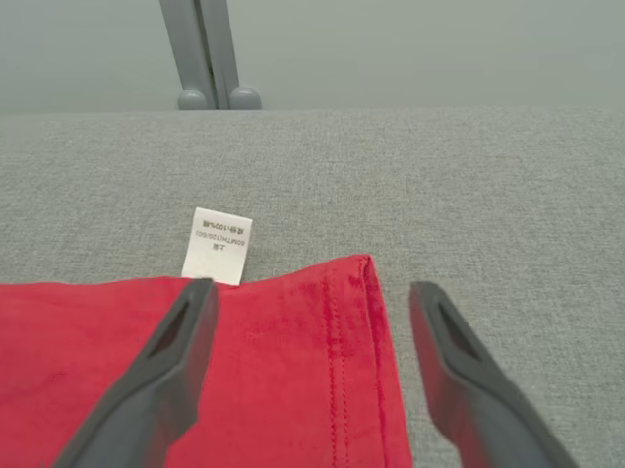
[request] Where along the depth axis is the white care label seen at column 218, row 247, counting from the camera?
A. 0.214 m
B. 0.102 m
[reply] A
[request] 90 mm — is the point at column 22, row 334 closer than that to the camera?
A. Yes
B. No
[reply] B
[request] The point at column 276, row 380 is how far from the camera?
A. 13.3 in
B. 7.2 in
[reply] B
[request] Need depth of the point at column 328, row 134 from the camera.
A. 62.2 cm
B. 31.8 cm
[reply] B
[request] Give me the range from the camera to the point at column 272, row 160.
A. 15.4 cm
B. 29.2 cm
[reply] B
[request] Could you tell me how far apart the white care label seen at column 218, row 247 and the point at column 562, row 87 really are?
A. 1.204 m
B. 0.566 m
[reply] B
